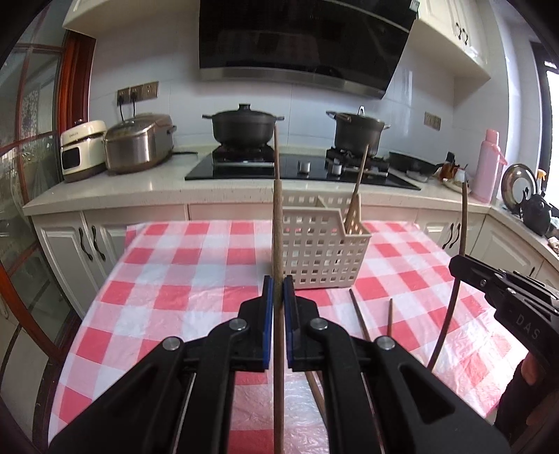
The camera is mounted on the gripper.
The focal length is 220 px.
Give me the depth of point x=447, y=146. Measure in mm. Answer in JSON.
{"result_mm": 1135}
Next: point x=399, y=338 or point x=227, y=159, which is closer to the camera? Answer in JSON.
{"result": "point x=399, y=338"}
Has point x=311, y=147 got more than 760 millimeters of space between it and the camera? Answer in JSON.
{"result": true}
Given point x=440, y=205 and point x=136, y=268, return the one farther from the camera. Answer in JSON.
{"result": "point x=440, y=205"}
